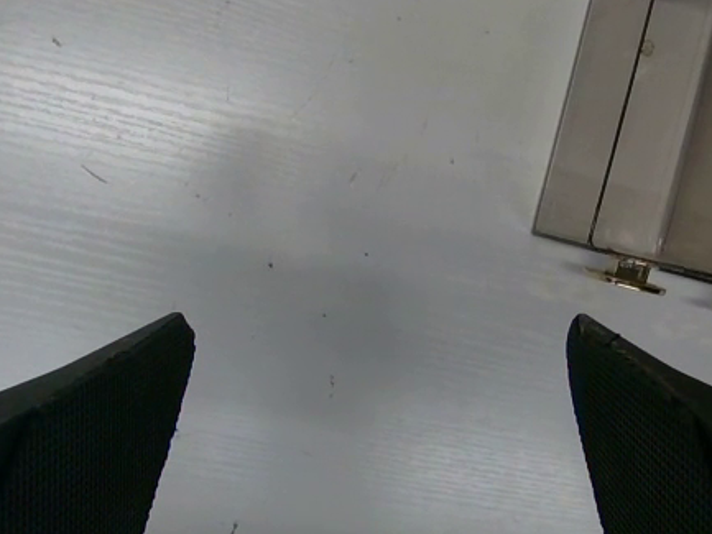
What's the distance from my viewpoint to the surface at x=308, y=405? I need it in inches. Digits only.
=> 12.8
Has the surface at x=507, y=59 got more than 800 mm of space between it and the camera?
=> no
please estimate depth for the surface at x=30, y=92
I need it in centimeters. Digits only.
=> 28.1
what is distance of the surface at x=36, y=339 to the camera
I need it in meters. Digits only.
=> 0.297
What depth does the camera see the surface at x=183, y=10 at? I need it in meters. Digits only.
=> 0.286
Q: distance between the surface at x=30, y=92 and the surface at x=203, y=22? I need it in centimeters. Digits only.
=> 7.9
